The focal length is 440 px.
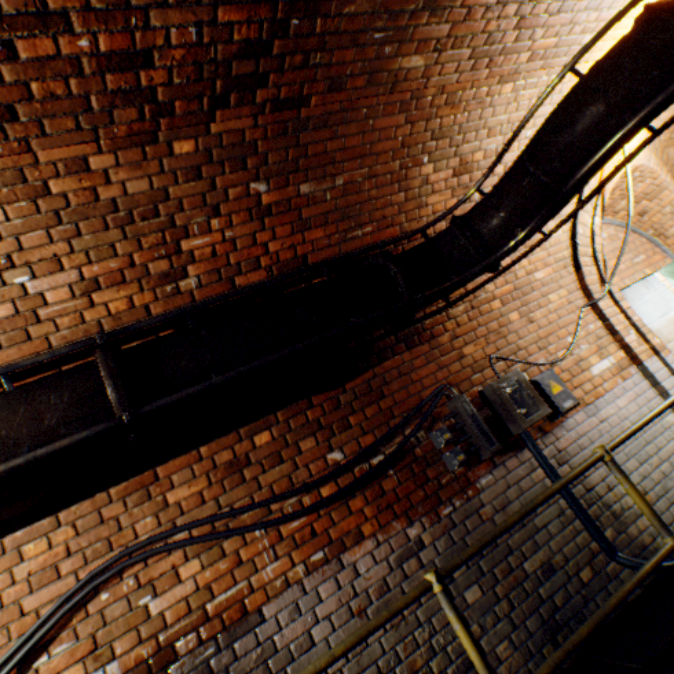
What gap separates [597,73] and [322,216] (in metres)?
1.91

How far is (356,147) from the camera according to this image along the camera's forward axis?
324cm

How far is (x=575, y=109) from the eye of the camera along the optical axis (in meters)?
2.57

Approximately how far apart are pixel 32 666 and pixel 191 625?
0.89 meters

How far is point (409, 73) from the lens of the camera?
286 cm

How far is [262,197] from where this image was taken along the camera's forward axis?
3.03 metres

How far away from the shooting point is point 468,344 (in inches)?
170

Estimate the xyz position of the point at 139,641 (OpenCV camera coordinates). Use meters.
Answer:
(-1.22, 1.86, 2.78)

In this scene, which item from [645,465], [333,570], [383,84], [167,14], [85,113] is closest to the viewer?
[167,14]

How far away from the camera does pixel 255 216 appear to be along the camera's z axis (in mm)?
3079

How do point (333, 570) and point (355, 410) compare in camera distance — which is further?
point (355, 410)

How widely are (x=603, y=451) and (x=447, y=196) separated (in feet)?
8.06

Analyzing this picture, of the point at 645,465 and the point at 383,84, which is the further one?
the point at 645,465

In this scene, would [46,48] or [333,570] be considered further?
[333,570]

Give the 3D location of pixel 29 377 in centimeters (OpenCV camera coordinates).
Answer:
(-194, 25, 267)

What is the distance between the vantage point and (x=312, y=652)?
3024 mm

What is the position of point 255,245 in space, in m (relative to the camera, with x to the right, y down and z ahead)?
(-0.61, -0.69, 3.18)

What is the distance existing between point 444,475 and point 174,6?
11.9ft

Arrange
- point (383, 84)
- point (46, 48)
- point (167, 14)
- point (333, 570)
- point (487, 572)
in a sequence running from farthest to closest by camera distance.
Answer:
1. point (487, 572)
2. point (333, 570)
3. point (383, 84)
4. point (167, 14)
5. point (46, 48)

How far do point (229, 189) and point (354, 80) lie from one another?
3.47 ft

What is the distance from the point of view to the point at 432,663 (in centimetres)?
319

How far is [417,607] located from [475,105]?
12.8 feet

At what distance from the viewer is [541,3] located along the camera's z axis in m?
2.94
